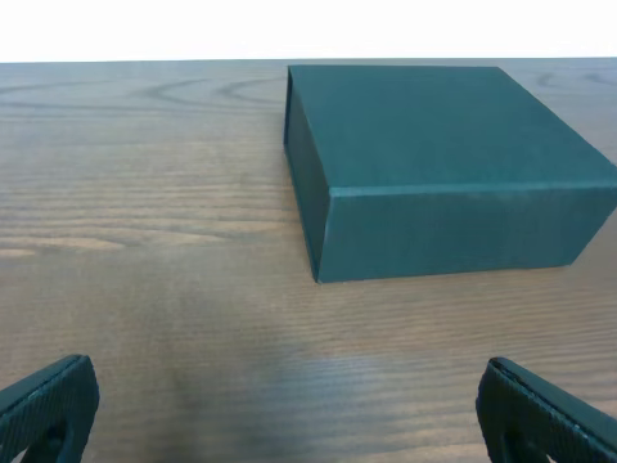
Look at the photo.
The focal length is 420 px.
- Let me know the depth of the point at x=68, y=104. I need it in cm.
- 44.2 cm
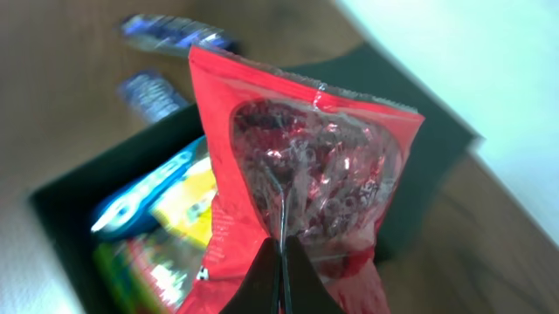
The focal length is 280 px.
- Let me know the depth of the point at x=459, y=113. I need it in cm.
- 37.0 cm
